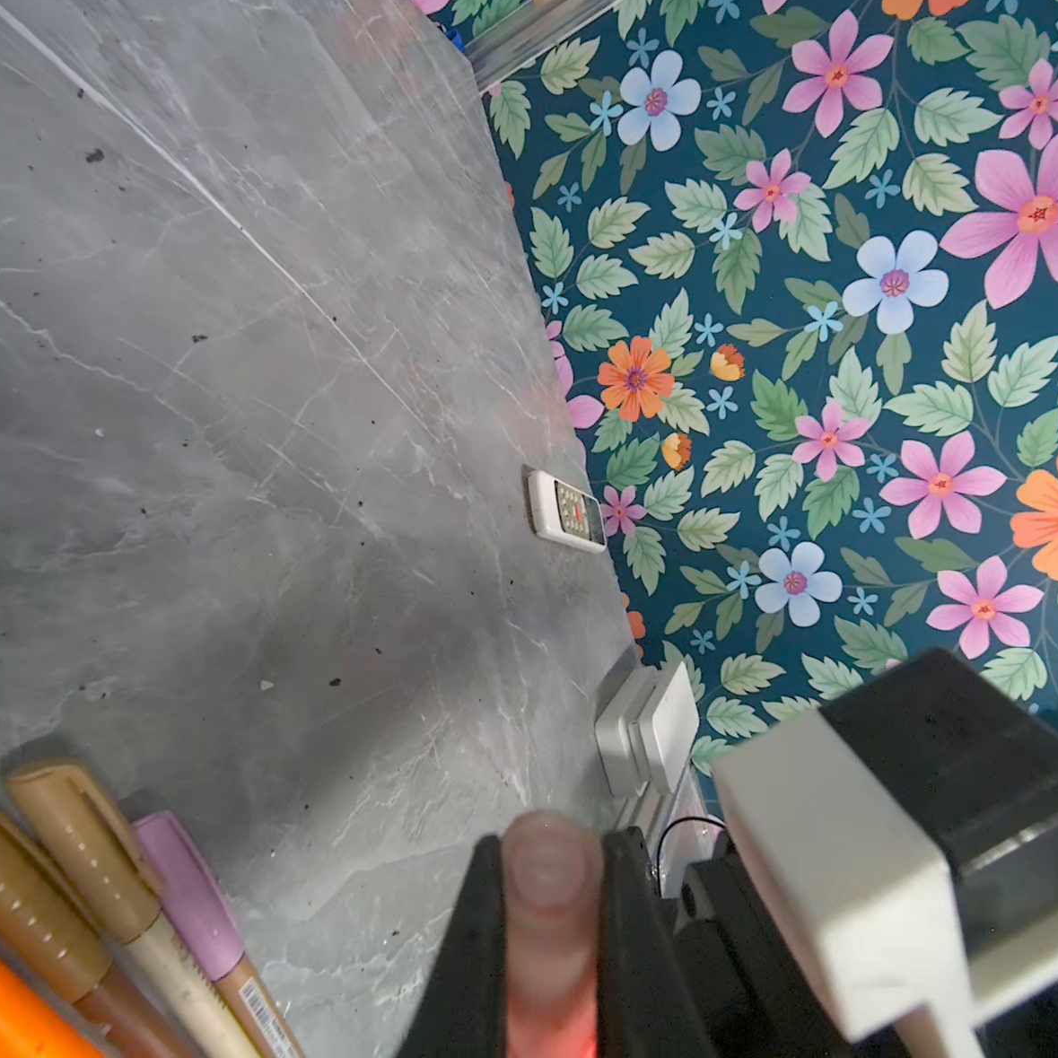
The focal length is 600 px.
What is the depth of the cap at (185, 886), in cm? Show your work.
Real span ~ 5.9 cm
Edge pixels: (146, 815), (231, 970)
Span in pixels = sqrt((231 - 146)**2 + (970 - 815)**2) = 177 px
Distance from the camera = focal length * real span / span in pixels = 600 * 5.9 / 177 = 20.0 cm
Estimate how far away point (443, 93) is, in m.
0.562
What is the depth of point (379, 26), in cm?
48.2
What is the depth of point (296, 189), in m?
0.345
